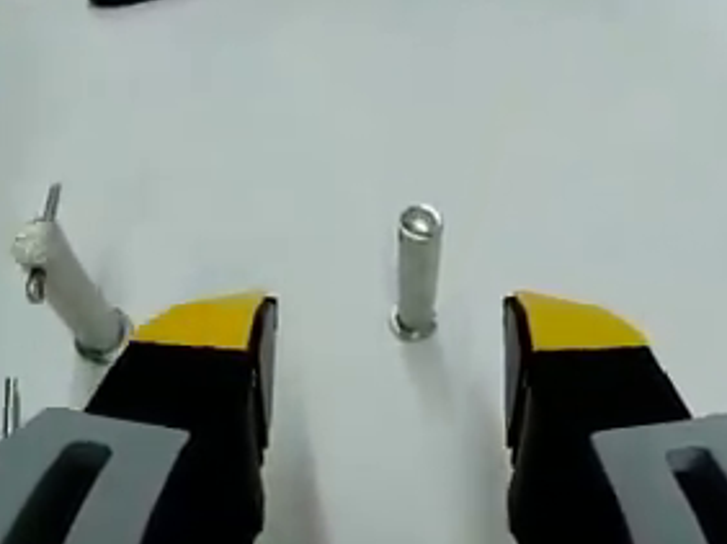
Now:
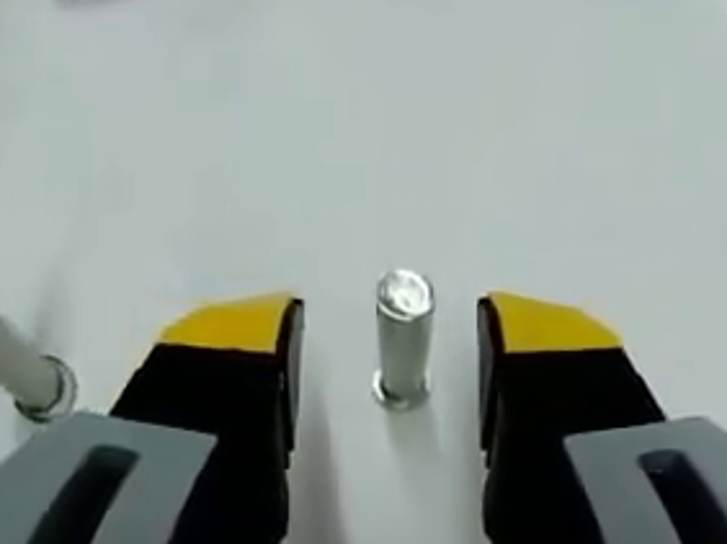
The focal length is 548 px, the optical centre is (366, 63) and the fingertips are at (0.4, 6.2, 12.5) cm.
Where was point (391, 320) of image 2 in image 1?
[411, 243]
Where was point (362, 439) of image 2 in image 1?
[368, 386]
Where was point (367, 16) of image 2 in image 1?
[377, 30]
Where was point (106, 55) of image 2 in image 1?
[142, 61]
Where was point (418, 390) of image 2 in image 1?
[429, 323]
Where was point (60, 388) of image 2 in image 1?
[119, 333]
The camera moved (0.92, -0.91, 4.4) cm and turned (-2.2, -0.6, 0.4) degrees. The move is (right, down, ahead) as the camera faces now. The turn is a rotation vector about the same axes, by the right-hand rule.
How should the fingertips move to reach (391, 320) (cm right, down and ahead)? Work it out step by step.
Match in image 1: (411, 243)
Lens distortion: too large to triangulate
Depth by eye ≈ 11.2 cm
Right of the camera ≈ 0.5 cm
Down from the camera ≈ 5.7 cm
From the fingertips = (right, down, depth) − fingertips = (0.5, 5.7, 11.2) − (0.4, 6.2, 12.5) = (0.1, -0.5, -1.3) cm
Is that point where the fingertips would close? yes
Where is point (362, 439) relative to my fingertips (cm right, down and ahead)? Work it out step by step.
Match in image 1: (368, 386)
Lens distortion: too large to triangulate
Depth by eye ≈ 13.5 cm
Right of the camera ≈ -0.1 cm
Down from the camera ≈ 11.2 cm
From the fingertips = (right, down, depth) − fingertips = (-0.1, 11.2, 13.5) − (0.4, 6.2, 12.5) = (-0.5, 5.0, 1.0) cm
Is that point where the fingertips would close? no
